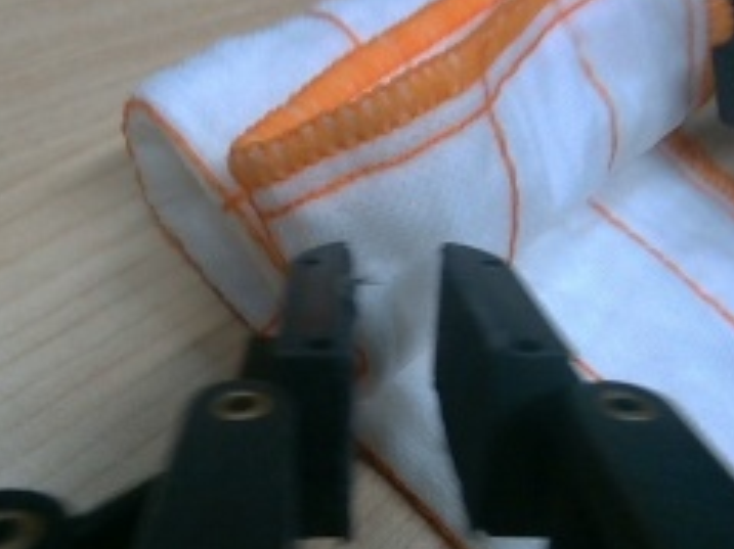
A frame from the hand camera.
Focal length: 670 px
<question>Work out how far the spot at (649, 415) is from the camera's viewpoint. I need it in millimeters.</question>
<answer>~69 millimeters</answer>
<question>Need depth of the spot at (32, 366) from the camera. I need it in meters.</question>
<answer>~0.119 meters</answer>
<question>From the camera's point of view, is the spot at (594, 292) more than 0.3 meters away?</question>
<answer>no</answer>
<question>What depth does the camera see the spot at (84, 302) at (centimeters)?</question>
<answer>~12.8 centimeters</answer>
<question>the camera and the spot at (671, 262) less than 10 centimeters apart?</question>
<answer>no</answer>
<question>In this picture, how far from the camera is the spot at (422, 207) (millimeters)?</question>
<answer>~104 millimeters</answer>
